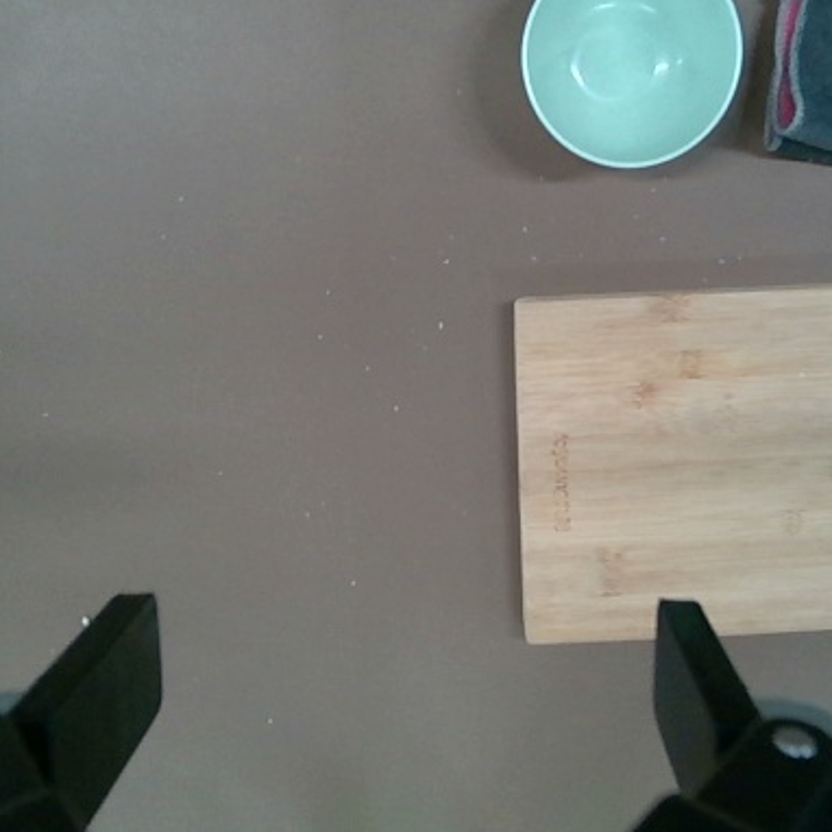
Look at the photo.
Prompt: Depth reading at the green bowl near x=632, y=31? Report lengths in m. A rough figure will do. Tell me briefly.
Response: It's 0.49 m away.

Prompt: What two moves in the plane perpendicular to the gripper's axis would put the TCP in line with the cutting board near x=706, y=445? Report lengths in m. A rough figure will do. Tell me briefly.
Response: It's 0.17 m to the right and 0.07 m down.

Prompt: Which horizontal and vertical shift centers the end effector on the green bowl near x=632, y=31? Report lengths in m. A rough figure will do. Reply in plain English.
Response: 0.11 m to the right and 0.18 m up to line up with the green bowl near x=632, y=31.

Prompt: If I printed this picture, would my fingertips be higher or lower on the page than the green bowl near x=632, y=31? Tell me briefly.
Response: In the picture, the fingertips appear lower than the green bowl near x=632, y=31.

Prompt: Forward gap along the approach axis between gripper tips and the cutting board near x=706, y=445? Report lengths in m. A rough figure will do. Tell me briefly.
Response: 0.37 m from the fingertips.

